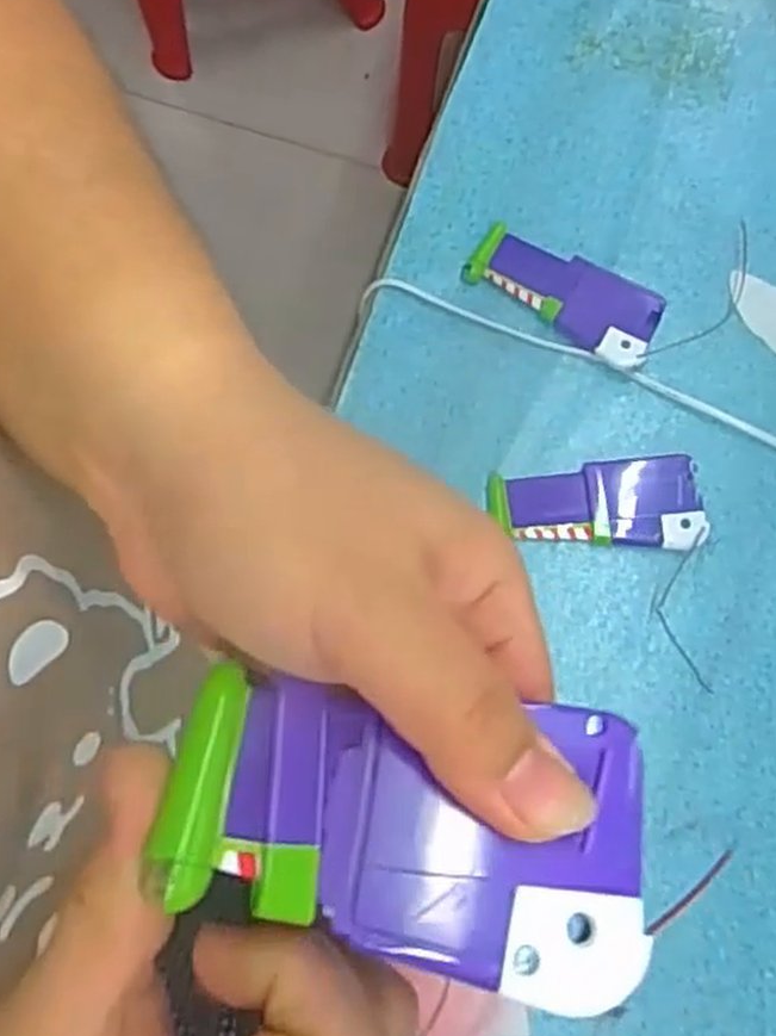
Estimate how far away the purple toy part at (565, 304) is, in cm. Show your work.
Opposite edges: (475, 249), (652, 338)
True size ≈ 11.9 cm
Size in the image = √((652 − 475)² + (338 − 249)²) = 198 px
Focal length ≈ 910 px
Depth = focal length × true size / size in the image = 910 × 11.9 / 198 = 54.7 cm
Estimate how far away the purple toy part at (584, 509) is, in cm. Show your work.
Opposite edges: (486, 503), (702, 503)
True size ≈ 12.1 cm
Size in the image = 702 − 486 = 216 px
Depth = focal length × true size / size in the image = 910 × 12.1 / 216 = 51.0 cm
